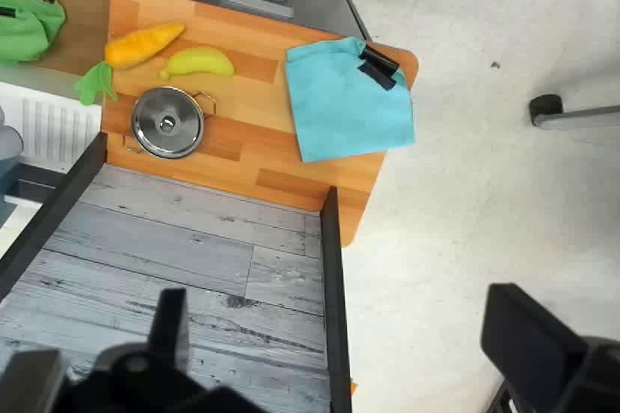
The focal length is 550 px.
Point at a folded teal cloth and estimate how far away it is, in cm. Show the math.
Position in the image: (346, 107)
Edges: (291, 106), (407, 87)
Size in the image = √((407 - 291)² + (106 - 87)²) = 118 px
Physical size ≈ 14.5 cm
Depth = focal length · physical size / size in the image = 550 · 14.5 / 118 = 67.6 cm
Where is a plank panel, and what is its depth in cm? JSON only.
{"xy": [202, 268], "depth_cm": 63.2}
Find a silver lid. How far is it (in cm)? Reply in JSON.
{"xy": [168, 122], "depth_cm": 75.0}
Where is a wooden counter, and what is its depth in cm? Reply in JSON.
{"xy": [253, 119], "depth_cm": 74.9}
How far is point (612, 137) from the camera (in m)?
1.25
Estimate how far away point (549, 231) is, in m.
1.38
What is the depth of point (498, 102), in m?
1.23
